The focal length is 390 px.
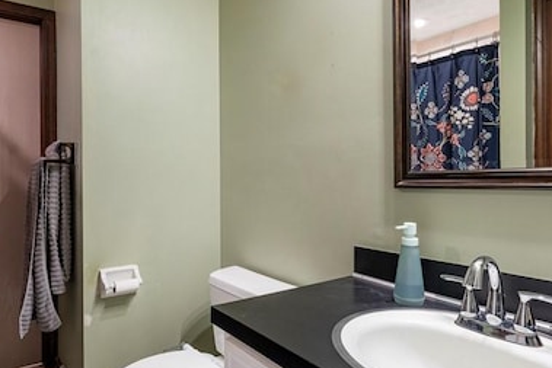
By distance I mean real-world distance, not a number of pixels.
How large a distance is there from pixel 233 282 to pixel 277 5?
1.13 metres

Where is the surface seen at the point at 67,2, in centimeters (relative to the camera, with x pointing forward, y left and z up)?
(177, 100, 87)

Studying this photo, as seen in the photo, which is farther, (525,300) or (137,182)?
(137,182)

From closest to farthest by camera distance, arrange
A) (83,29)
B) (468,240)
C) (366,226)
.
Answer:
1. (468,240)
2. (366,226)
3. (83,29)

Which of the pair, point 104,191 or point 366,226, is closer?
point 366,226

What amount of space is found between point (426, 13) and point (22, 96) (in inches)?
80.4

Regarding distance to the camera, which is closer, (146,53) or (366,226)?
(366,226)

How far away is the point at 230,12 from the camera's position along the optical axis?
185 centimetres

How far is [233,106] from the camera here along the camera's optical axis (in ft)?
6.03

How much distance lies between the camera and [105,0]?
158 centimetres

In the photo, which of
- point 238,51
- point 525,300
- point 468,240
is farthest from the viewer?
point 238,51

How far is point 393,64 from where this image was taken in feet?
3.91

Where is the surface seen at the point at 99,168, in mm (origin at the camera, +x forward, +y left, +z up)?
(1571, 748, 67)

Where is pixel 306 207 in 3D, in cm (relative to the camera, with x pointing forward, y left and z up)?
(147, -10, -9)

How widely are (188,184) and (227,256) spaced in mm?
406

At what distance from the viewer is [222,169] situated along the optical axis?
75.9 inches

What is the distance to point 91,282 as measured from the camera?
156cm

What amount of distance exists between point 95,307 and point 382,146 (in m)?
1.31

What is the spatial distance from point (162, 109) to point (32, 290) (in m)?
0.96

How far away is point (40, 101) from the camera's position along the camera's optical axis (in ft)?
6.84

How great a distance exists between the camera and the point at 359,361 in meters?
0.71

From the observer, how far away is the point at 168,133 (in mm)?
1771

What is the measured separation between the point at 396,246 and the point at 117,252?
113 centimetres
